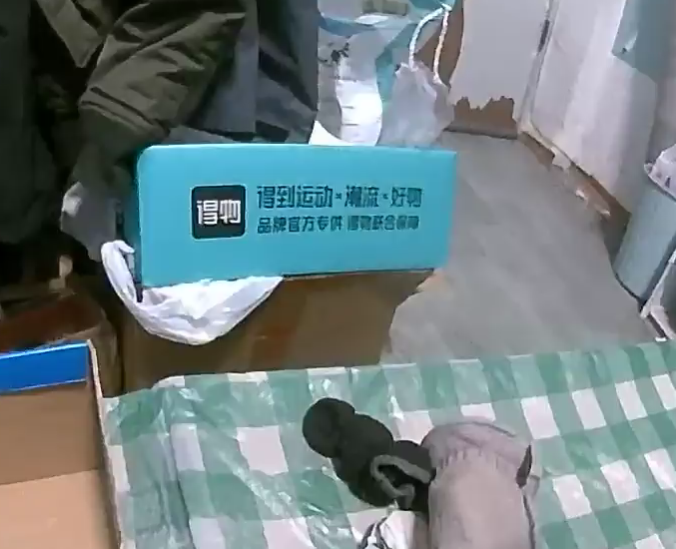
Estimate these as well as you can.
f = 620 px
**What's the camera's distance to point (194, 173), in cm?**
Around 54.8 centimeters.

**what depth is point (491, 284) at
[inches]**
That's 51.2 inches.

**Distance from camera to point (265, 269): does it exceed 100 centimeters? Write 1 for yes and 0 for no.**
0

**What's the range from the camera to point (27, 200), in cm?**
It's 55.3 centimeters away.

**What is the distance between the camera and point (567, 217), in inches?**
Estimated at 65.9 inches.

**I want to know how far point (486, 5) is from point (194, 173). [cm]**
The distance is about 150.5 centimeters.

